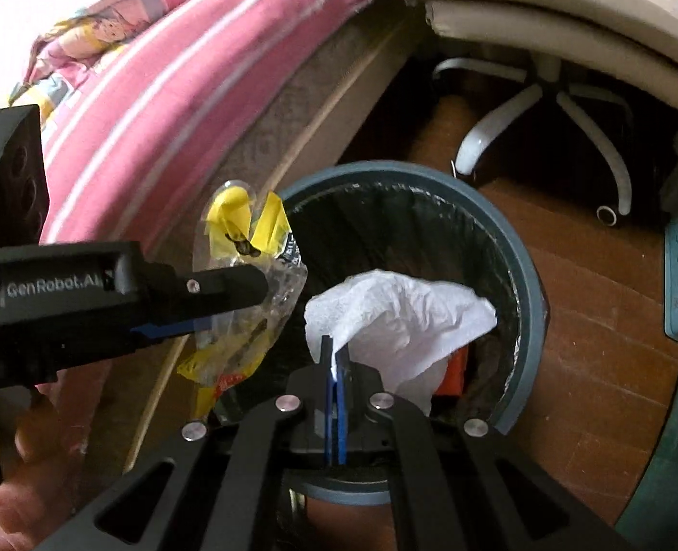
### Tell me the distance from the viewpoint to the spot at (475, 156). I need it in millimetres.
469 millimetres

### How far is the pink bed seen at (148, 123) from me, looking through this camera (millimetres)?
214 millimetres

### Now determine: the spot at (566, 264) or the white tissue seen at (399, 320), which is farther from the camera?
the spot at (566, 264)

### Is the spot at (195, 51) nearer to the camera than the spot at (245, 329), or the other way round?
the spot at (245, 329)

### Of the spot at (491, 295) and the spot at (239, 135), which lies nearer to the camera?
the spot at (491, 295)

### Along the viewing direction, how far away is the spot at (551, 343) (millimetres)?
400 millimetres

